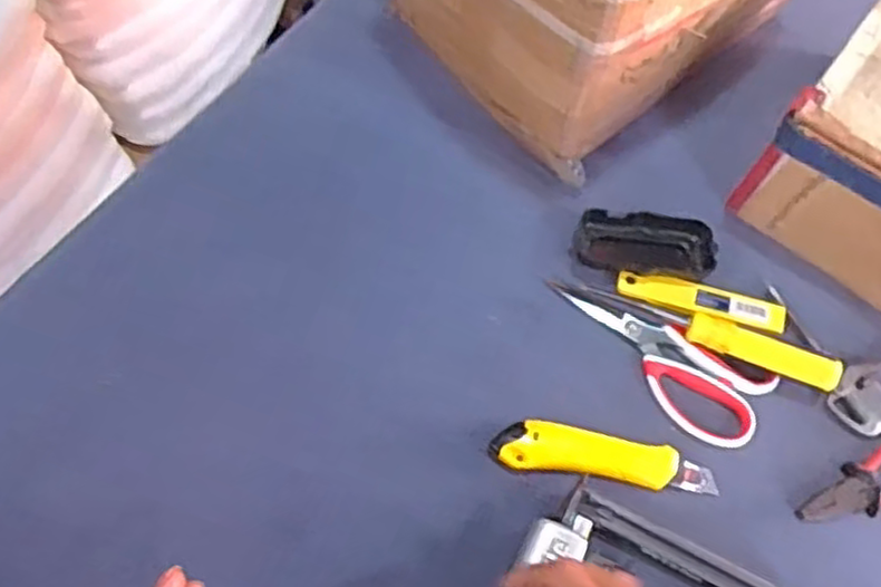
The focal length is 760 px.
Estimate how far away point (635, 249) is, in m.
0.622
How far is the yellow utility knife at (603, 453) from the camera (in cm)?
57.2
